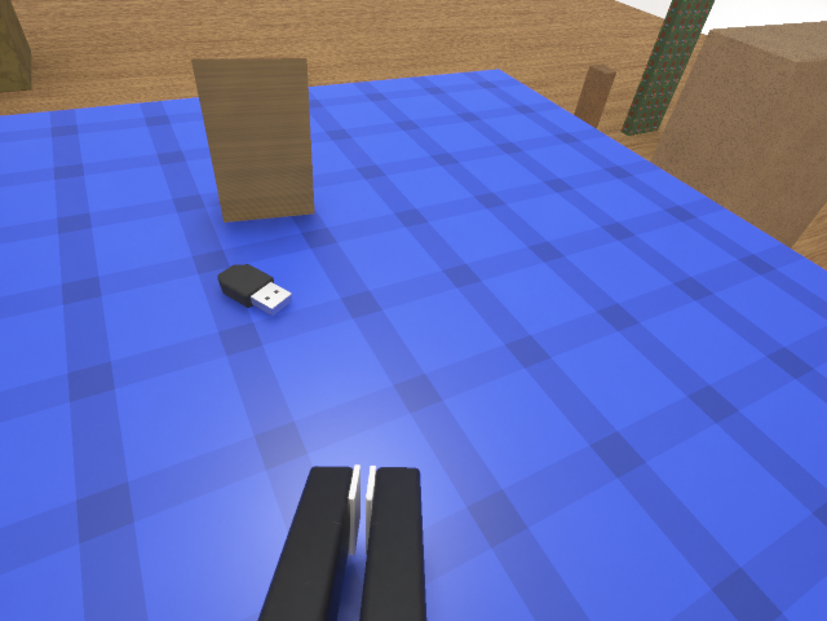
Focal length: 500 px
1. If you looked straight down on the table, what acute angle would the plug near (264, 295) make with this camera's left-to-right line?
32°.
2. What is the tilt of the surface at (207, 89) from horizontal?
90°.
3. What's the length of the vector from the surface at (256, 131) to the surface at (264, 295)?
7.7 cm.
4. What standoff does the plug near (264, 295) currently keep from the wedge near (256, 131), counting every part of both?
4.2 cm.
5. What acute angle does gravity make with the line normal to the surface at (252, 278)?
0°.
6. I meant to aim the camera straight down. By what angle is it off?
46°.
